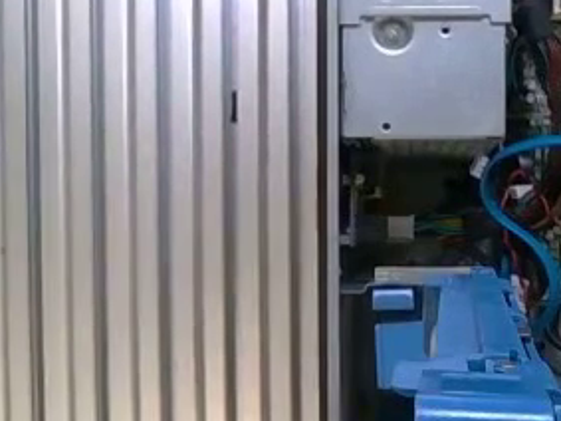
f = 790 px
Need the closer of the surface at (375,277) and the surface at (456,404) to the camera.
The surface at (456,404)
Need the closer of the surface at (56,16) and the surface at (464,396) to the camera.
The surface at (464,396)
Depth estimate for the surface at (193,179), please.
About 47.1 centimetres
